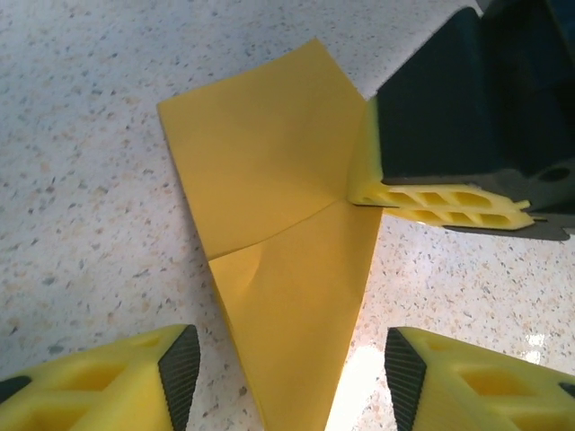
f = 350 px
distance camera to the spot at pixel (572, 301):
24.9 centimetres
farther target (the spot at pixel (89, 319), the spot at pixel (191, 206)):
the spot at pixel (191, 206)
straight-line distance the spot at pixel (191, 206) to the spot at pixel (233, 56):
11.2 centimetres
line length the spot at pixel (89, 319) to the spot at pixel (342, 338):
10.7 centimetres
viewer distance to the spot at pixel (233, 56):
22.4 centimetres
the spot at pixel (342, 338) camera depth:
15.9 centimetres
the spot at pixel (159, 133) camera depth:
18.2 centimetres
